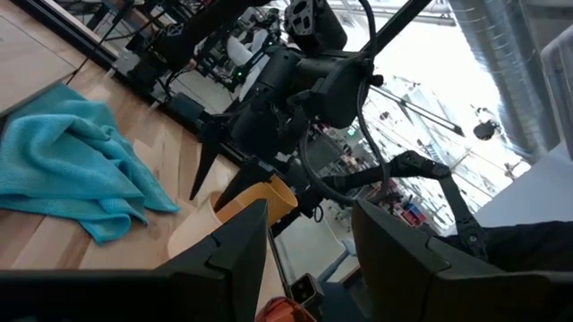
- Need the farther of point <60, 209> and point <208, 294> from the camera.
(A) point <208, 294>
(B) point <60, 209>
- (B)
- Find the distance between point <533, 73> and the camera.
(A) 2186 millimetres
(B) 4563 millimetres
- (A)
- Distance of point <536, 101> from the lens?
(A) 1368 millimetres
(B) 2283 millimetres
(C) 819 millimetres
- (B)
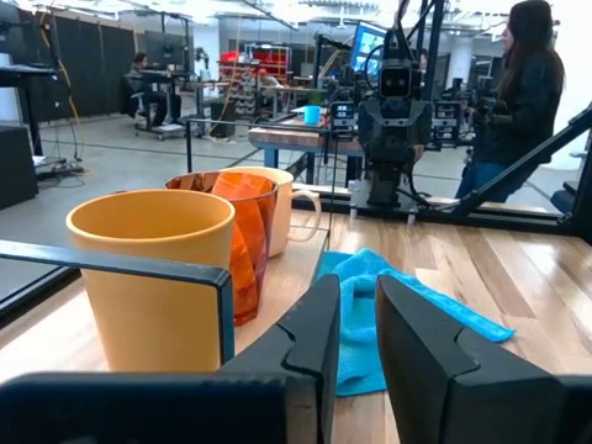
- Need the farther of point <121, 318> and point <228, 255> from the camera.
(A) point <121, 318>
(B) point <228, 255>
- (B)
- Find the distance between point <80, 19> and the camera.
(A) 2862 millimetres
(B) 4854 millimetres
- (B)
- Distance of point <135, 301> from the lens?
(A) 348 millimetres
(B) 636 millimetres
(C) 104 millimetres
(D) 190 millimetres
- (D)
